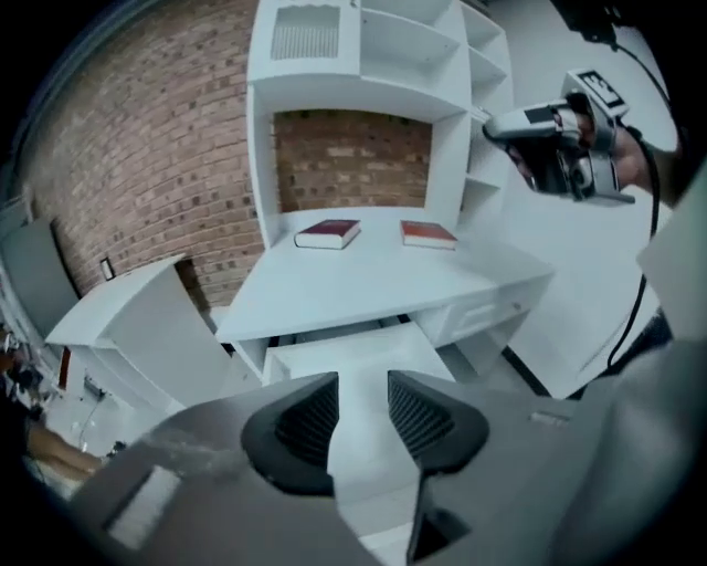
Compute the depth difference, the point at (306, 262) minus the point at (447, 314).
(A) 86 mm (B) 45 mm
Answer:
(A) 86 mm
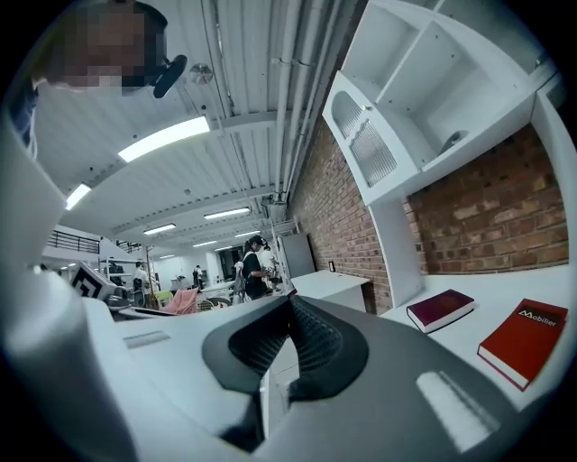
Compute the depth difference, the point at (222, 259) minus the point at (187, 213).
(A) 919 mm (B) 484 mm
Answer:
(A) 919 mm
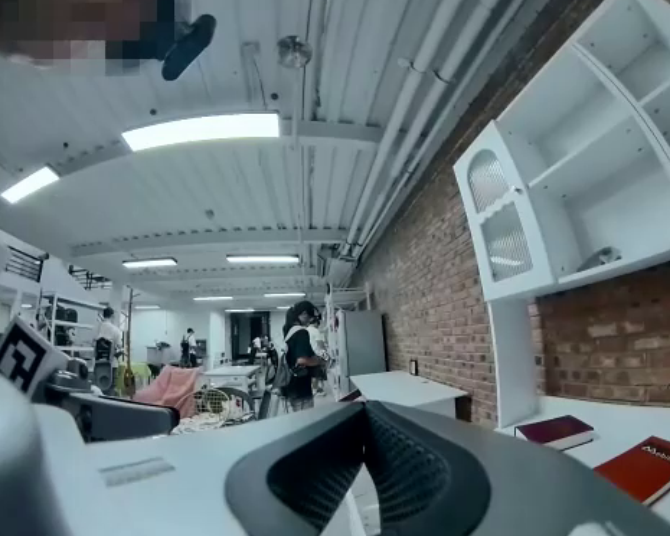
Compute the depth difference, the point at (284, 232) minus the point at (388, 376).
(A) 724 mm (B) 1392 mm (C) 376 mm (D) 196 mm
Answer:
(B) 1392 mm
